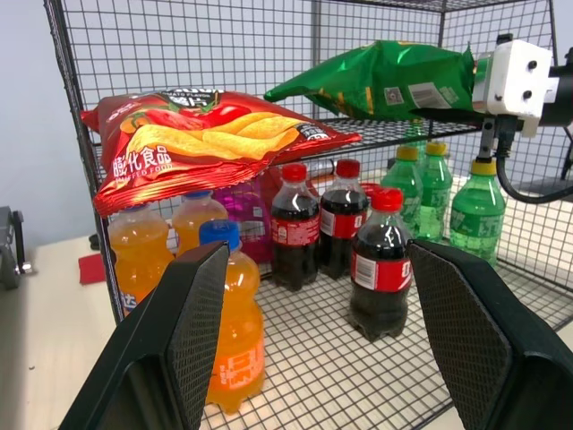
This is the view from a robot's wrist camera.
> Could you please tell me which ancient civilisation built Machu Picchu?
Machu Picchu was built by the Inca civilisation.
> Tell me how far it is between the bag at pixel <384, 76> and the point at <77, 300>. Give it in cm.
approximately 42.4 centimeters
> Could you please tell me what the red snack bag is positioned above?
The red snack bag is above the bottles of orange drink.
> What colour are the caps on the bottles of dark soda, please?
The caps on the dark soda bottles are red.
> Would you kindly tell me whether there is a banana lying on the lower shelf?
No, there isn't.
